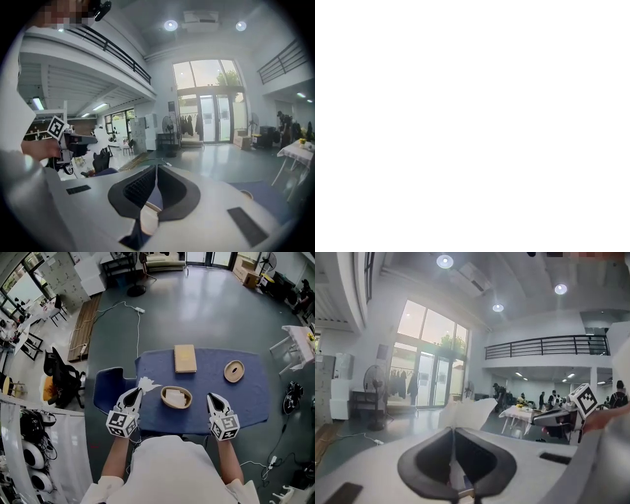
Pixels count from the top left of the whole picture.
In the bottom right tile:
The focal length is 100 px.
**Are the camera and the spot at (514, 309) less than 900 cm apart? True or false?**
true

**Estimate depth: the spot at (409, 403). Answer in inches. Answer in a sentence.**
Looking through the camera, the spot at (409, 403) is about 116.4 in away.

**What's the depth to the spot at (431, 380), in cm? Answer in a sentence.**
Seen from the camera, the spot at (431, 380) lies at a depth of 382.8 cm.

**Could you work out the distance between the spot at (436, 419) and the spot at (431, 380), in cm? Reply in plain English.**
Straight-line distance, the spot at (436, 419) to the spot at (431, 380): 168.5 cm.

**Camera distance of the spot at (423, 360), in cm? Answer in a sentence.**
In camera coordinates, the spot at (423, 360) has a depth of 348.1 cm.

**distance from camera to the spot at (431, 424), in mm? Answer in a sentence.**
The spot at (431, 424) lies at roughly 2450 mm from the camera.

